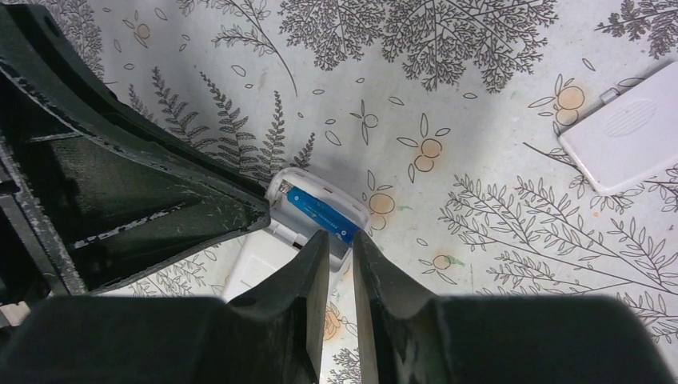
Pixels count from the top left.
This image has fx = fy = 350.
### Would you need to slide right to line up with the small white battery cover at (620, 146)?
Yes

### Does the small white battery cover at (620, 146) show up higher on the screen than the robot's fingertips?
Yes

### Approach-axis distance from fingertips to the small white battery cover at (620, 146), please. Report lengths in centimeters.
2.5

